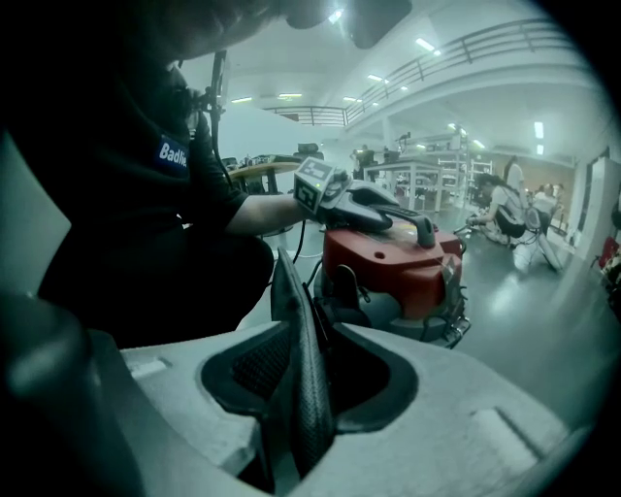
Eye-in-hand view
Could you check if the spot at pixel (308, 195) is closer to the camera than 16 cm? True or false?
False.
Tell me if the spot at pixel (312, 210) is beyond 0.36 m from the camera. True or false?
False.
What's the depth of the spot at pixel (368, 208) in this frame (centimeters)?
Approximately 24.4 cm.
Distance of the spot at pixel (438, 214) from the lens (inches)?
About 74.5 in.
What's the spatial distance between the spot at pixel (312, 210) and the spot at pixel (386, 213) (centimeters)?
It's about 13.7 cm.
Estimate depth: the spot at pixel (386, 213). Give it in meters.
The camera is 0.231 m from the spot at pixel (386, 213).
